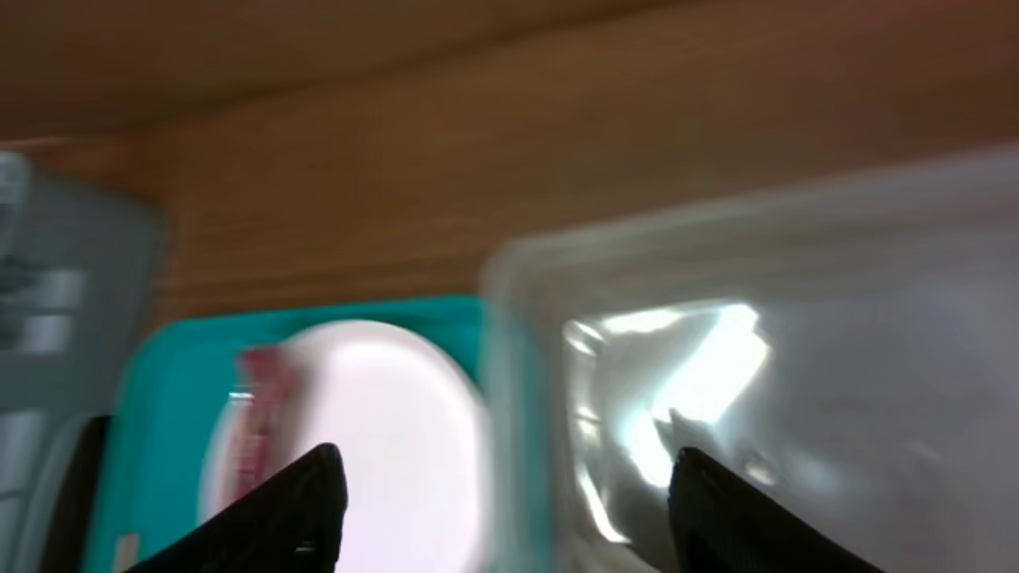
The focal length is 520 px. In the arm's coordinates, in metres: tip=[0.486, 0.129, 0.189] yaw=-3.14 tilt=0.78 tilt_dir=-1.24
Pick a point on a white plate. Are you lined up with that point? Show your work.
White plate: at (387, 403)
Where the gripper would land if it went straight down: (615, 454)
Offset right in the image ≈ -0.136 m
Offset up in the image ≈ 0.027 m
Image right, in the arm's axes = (cos(yaw), sin(yaw)) = (cos(-3.14), sin(-3.14)) = (-1.000, -0.002)
Image up, in the arm's axes = (-sin(yaw), cos(yaw)) = (0.002, -1.000)
Move = offset right × image right + offset up × image up = -0.136 × (-1.000, -0.002) + 0.027 × (0.002, -1.000) = (0.136, -0.027) m
New position = tip + move = (0.486, 0.129) + (0.136, -0.027) = (0.622, 0.102) m
Distance to move = √(0.136² + (-0.027)²) = 0.139 m
Lined up (within 0.02 m)? 0.139 ≥ 0.02, so no
